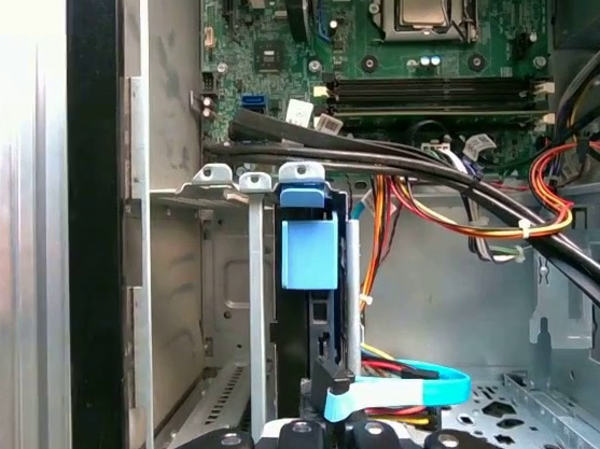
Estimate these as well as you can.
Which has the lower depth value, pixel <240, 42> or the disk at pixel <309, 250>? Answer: the disk at pixel <309, 250>
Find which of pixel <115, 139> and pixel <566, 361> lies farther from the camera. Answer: pixel <566, 361>
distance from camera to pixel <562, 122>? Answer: 28.4 centimeters
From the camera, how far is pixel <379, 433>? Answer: 10.7 centimeters
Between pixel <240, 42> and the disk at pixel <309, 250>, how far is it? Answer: 20.3 centimeters
